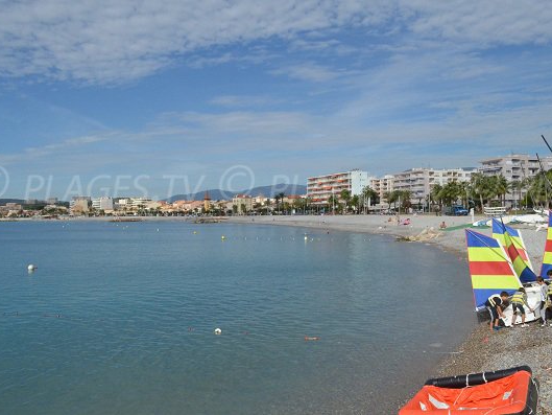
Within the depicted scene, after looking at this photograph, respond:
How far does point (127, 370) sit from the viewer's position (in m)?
14.4

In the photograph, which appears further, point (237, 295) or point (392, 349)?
point (237, 295)

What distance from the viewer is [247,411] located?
1138 cm

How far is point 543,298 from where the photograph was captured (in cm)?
1567

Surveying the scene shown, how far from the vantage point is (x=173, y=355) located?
1568 cm

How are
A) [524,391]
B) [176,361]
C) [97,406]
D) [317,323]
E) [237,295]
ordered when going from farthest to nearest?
[237,295], [317,323], [176,361], [97,406], [524,391]

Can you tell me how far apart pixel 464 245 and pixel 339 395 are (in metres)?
40.8

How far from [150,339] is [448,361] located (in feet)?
31.2

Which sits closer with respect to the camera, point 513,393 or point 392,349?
point 513,393

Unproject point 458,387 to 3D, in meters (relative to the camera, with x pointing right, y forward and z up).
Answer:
(3.14, 9.12, -3.09)

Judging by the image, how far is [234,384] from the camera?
42.9 feet

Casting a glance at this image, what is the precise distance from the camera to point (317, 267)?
39.5 m

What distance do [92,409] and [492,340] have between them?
1086cm

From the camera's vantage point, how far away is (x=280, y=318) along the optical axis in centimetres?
2061

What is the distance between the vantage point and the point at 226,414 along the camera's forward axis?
11.3 m

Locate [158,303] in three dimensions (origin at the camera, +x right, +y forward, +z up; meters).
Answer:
(-5.54, 24.61, -4.51)

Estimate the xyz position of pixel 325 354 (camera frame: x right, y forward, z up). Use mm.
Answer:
(1419, 15291, -4270)

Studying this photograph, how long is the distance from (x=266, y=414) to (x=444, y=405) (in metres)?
4.00

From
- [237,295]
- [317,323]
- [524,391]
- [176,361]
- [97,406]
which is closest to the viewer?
[524,391]

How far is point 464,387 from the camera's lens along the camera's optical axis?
29.8 feet

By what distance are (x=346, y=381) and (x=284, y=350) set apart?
10.6ft

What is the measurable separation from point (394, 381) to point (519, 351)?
10.5ft

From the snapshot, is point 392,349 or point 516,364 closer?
point 516,364
